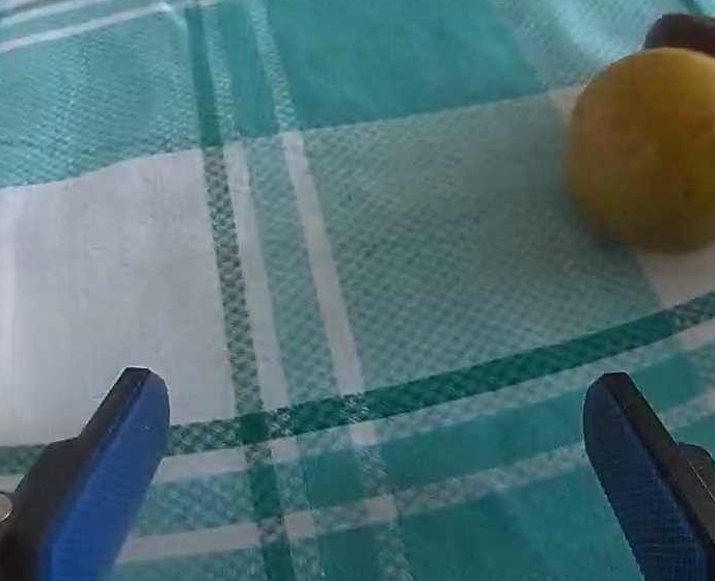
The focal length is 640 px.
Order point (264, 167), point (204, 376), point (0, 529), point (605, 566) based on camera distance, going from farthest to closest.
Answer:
point (264, 167), point (204, 376), point (605, 566), point (0, 529)

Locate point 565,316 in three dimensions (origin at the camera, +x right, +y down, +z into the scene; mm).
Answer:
(48, 7, 144)

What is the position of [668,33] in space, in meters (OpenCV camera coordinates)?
(0.083, -0.066, 0.145)

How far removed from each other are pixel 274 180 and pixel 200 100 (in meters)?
0.04

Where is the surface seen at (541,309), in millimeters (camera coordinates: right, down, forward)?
(42, 5, 145)

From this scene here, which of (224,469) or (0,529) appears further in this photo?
(224,469)

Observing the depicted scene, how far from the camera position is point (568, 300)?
14.6 centimetres

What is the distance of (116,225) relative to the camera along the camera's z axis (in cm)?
15.8

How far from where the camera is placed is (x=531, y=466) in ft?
0.42

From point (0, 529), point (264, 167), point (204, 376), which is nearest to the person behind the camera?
point (0, 529)

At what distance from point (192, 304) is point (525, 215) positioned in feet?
0.28

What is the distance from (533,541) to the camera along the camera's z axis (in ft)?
0.39

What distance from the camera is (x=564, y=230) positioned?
155 mm

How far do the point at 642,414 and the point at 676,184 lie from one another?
5.5cm

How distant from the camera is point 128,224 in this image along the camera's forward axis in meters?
0.16

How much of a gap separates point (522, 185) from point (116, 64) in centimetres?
13.4

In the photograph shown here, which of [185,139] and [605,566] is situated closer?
[605,566]

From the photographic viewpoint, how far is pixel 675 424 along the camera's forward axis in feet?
0.42

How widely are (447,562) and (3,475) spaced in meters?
0.10

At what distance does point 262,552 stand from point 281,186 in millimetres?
91

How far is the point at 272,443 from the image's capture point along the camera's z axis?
0.13 metres

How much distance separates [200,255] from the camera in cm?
15.4
